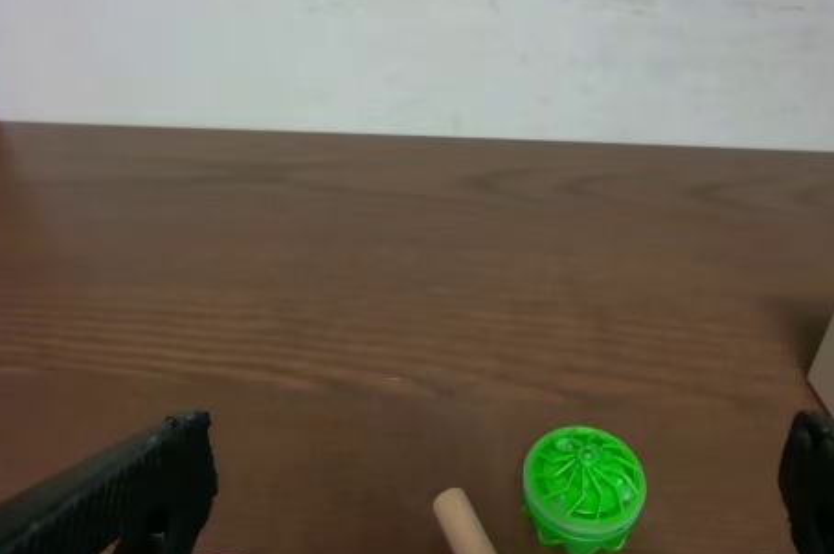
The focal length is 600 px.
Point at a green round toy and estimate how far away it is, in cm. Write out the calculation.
Position in the image: (585, 479)
Edge pixels: (525, 462), (635, 517)
Size in the image = sqrt((635 - 525)^2 + (517 - 462)^2) = 123 px
Real size ≈ 4.8 cm
Distance = focal length * real size / size in the image = 600 * 4.8 / 123 = 23.4 cm
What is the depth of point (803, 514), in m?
0.088
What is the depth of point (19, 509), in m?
0.063
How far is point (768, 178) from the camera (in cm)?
54.9
